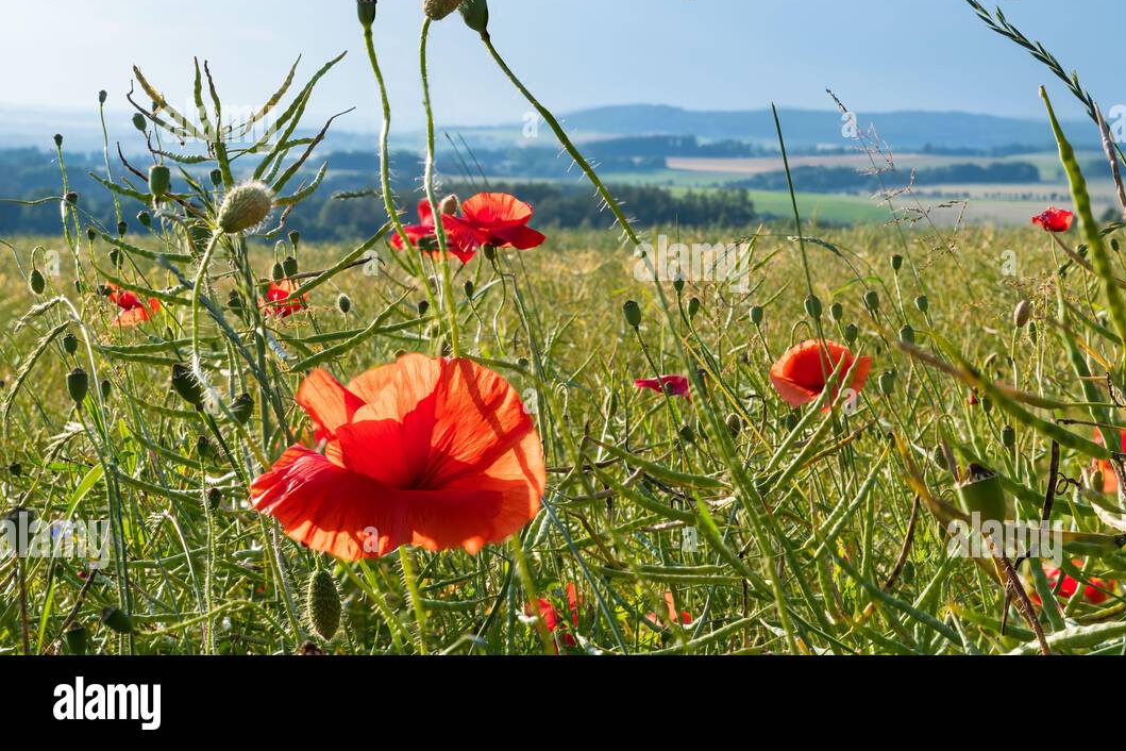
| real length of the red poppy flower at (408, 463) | 8.0 centimeters |
